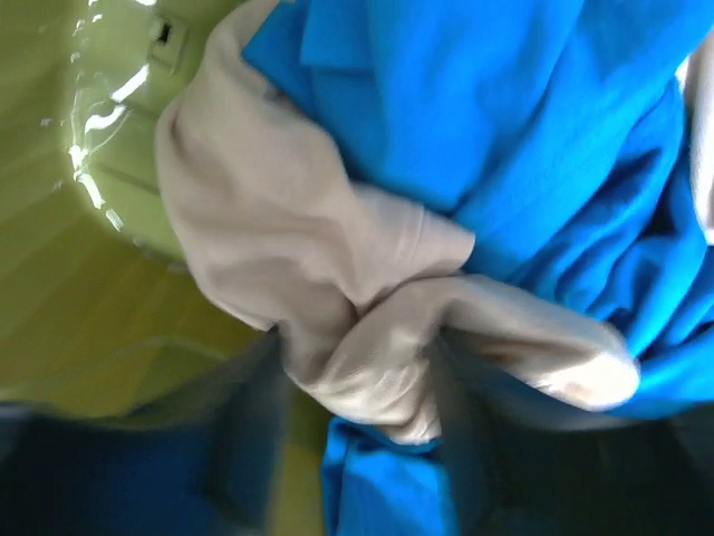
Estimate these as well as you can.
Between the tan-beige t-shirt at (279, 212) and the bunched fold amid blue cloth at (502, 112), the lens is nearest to the bunched fold amid blue cloth.
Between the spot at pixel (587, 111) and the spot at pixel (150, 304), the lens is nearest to the spot at pixel (587, 111).
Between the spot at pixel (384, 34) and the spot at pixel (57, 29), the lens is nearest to the spot at pixel (384, 34).
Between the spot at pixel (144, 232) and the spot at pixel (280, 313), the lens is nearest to the spot at pixel (280, 313).
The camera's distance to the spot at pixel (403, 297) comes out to 0.12 m.
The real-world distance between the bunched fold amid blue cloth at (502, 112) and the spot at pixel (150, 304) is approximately 0.17 m.
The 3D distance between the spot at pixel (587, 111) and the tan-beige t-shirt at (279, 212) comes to 0.08 m.
